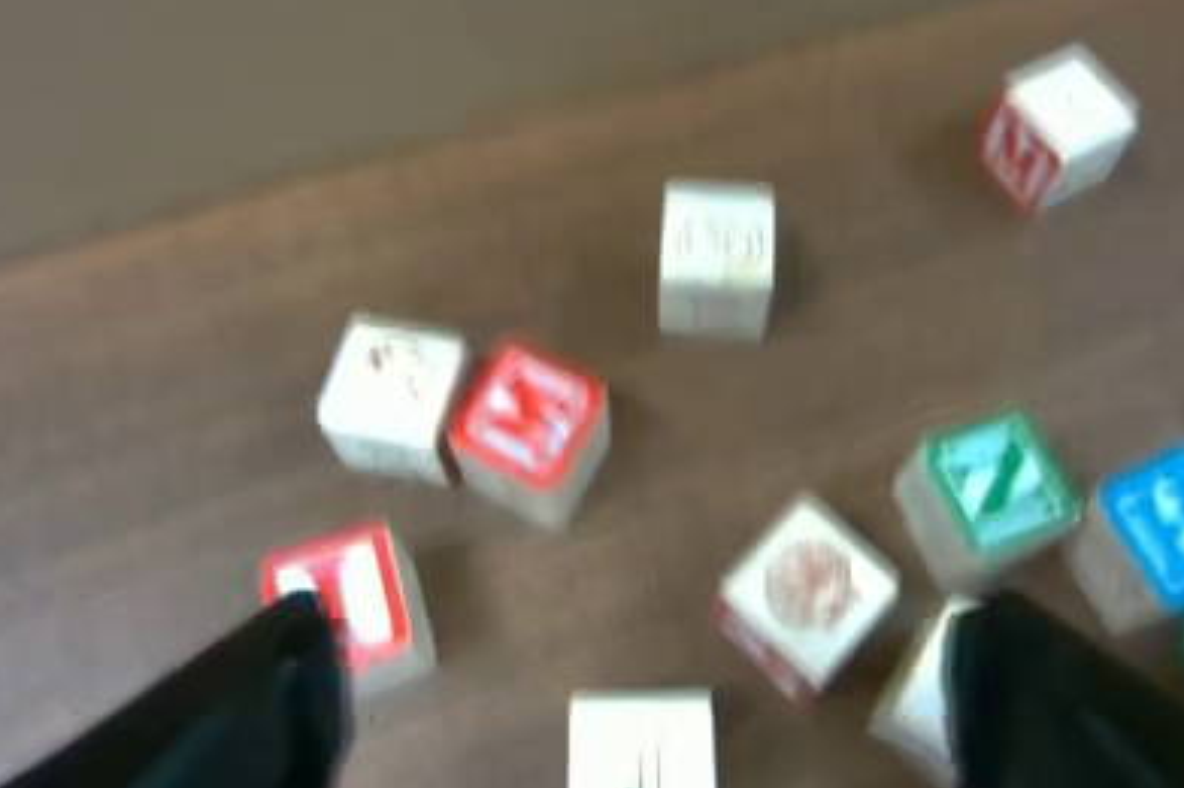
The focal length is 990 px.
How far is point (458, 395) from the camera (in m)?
0.248
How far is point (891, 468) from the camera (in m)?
0.266
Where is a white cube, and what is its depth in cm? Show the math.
Location: (646, 762)
Edge pixels: (567, 762), (716, 762)
Apparent span = 716 - 567 = 149 px
Actual span ~ 3.1 cm
Depth = focal length * actual span / apparent span = 990 * 3.1 / 149 = 20.6 cm
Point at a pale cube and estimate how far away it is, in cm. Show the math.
Location: (392, 395)
Edge pixels: (377, 471), (407, 323)
Apparent span = sqrt((407 - 377)**2 + (471 - 323)**2) = 151 px
Actual span ~ 3.9 cm
Depth = focal length * actual span / apparent span = 990 * 3.9 / 151 = 25.6 cm
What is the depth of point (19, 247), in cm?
29.8
